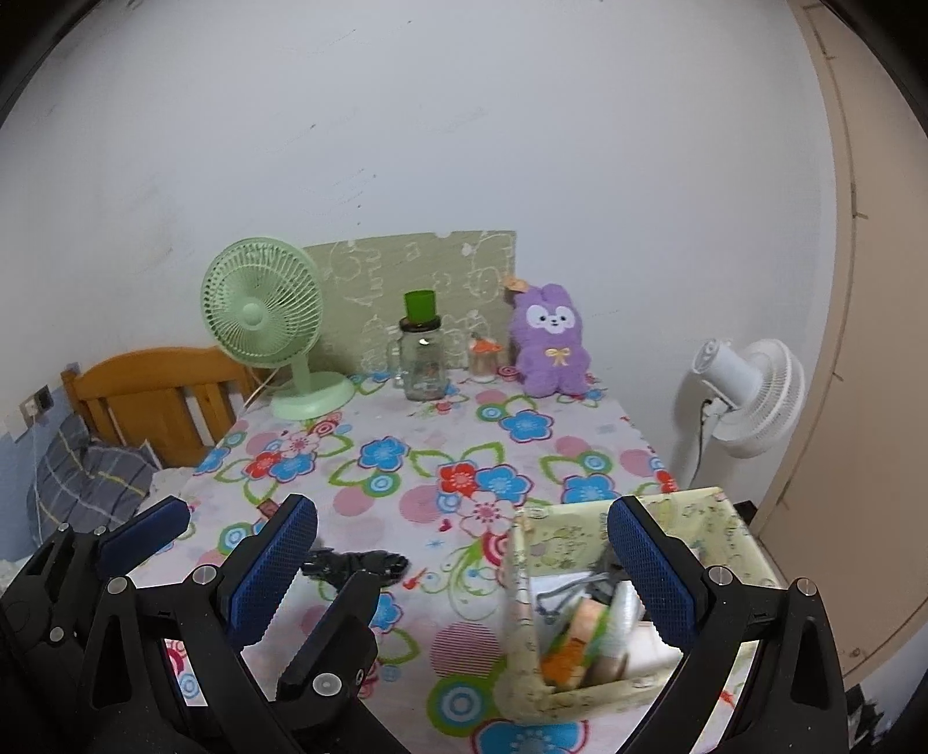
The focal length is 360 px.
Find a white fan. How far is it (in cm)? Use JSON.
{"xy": [758, 385], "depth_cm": 57.1}
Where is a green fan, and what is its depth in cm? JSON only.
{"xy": [259, 294], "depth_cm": 44.0}
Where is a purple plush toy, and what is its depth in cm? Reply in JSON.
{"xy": [546, 325], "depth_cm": 61.5}
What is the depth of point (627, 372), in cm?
77.4
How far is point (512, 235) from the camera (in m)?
0.635
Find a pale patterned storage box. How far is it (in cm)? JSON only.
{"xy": [552, 537], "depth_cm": 26.9}
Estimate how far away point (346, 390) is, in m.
0.656
